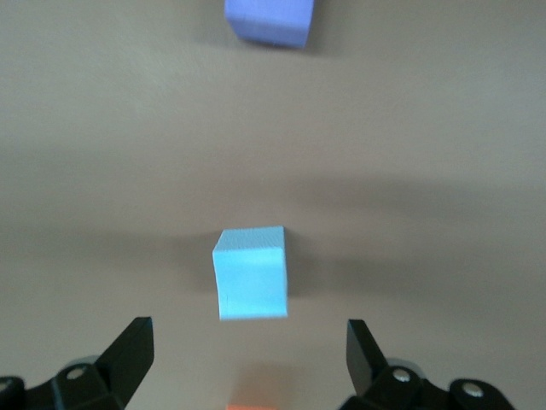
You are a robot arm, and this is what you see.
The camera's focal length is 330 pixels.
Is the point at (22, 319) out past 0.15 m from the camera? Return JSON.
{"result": true}
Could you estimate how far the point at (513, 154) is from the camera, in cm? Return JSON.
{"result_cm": 30.5}
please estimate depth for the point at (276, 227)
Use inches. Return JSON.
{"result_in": 12.8}
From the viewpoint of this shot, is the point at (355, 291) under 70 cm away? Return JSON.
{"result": true}
